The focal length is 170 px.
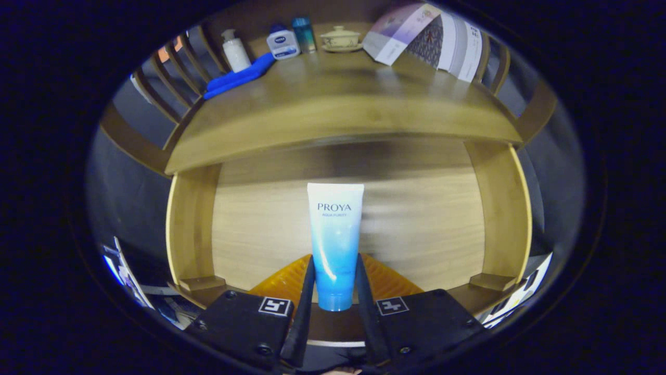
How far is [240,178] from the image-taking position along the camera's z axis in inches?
9.74

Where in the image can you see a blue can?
[303, 34]

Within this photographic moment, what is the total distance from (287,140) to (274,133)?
2.1 centimetres

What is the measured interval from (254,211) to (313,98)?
0.633 feet

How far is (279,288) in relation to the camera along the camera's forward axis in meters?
0.081

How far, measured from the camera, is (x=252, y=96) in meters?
0.183

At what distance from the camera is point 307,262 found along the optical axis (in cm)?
12.2

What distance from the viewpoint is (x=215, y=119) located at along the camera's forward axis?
0.580ft

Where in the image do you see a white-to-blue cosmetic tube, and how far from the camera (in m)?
(335, 223), 0.116 m

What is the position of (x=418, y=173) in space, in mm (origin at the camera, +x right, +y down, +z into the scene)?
(114, -27, 216)

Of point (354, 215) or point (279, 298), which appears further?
point (354, 215)

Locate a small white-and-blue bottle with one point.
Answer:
(282,42)

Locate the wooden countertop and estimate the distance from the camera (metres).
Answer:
(338, 103), 0.152 metres

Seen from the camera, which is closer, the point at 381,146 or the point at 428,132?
the point at 428,132

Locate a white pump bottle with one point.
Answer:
(235, 51)

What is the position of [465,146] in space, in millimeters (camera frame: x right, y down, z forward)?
(233, -90, 226)

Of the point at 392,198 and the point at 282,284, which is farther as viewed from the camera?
the point at 392,198

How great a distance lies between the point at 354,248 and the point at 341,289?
0.040m

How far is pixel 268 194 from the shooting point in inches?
9.05

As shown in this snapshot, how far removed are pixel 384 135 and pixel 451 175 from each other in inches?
6.14

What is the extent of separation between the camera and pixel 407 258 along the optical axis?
185mm

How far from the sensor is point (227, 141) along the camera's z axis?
15.2 cm

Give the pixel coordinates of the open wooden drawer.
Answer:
(193,229)
